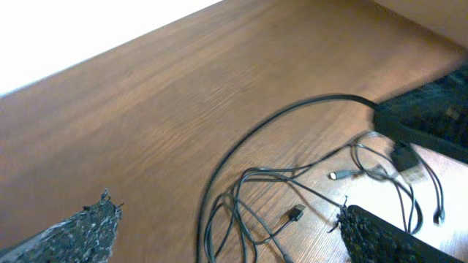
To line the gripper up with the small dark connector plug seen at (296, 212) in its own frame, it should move 3.4 inches to the right and 6.9 inches down.
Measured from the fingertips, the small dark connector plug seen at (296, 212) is 10.4 inches away.
